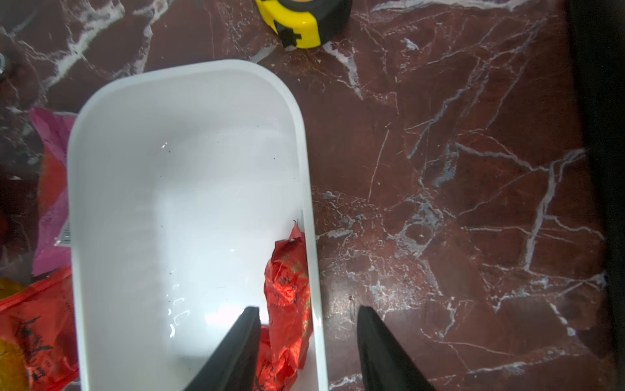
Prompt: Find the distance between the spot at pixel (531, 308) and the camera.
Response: around 17.7 cm

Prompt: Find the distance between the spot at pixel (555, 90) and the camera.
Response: around 17.8 cm

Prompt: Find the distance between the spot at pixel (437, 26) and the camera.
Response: around 18.8 cm

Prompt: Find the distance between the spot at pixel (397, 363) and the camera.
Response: around 6.4 cm

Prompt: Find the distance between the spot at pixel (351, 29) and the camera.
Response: around 19.6 cm

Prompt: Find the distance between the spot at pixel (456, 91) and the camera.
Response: around 18.6 cm

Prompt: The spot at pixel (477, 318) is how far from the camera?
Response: around 18.2 cm

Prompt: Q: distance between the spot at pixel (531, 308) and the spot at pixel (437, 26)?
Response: around 23.1 cm

